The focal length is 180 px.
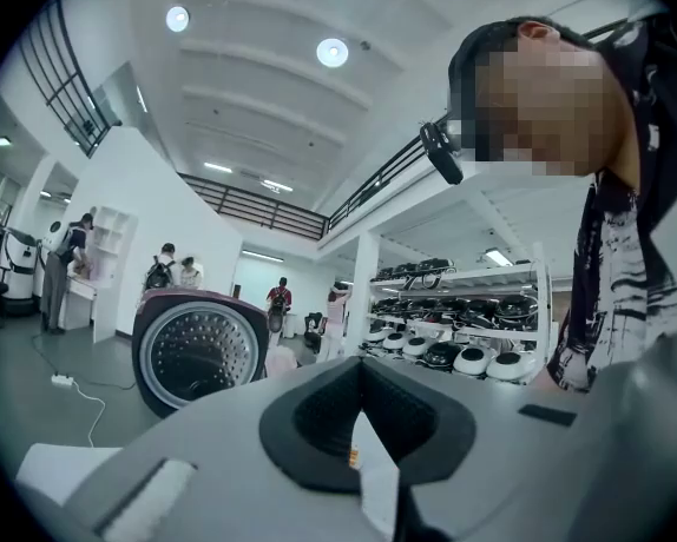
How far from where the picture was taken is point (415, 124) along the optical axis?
10.311 feet

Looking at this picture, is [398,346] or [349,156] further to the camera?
[349,156]

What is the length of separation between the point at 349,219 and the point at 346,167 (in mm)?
3061

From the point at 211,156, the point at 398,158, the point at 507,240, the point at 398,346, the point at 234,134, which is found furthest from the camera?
the point at 211,156

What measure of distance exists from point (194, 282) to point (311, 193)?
252.80 inches

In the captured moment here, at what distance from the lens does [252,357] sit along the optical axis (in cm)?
36.0

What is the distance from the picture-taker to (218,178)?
6.87m

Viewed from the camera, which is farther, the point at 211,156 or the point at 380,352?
the point at 211,156

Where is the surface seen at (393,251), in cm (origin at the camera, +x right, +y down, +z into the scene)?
(112.8, -40.5, 355.1)

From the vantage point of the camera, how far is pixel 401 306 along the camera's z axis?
6.206 ft

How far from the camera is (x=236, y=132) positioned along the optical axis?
4722 mm

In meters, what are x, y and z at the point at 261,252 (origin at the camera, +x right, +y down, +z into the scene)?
(-2.279, -0.534, 5.085)

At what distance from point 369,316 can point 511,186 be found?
7.442 feet

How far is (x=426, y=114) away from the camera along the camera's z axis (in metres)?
2.88

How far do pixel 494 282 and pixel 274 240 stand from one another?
4.30 meters

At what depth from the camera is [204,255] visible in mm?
2533

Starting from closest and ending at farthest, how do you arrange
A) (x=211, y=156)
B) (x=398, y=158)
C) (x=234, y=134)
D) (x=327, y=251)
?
(x=398, y=158) → (x=327, y=251) → (x=234, y=134) → (x=211, y=156)

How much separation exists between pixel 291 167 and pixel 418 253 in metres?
5.72

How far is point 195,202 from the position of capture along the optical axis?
8.200ft

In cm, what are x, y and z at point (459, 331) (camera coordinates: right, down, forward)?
(86.7, 44.7, 108.7)

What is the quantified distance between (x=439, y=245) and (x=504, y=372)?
2.89 m

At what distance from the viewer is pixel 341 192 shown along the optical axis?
573.5cm

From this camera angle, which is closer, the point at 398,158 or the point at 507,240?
the point at 507,240
